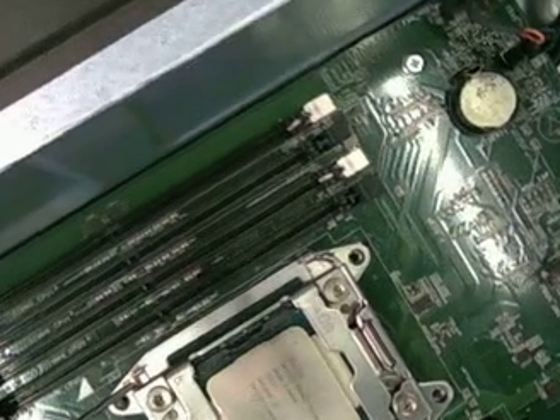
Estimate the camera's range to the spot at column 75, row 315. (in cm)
about 22.3 cm

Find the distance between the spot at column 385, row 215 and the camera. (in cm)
about 23.7 cm

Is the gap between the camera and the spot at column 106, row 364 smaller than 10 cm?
no

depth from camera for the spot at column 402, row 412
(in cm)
about 23.1 cm

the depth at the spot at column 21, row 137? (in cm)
about 8.0 cm

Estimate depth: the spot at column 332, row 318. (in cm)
about 22.7 cm

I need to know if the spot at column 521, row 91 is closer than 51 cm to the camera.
yes

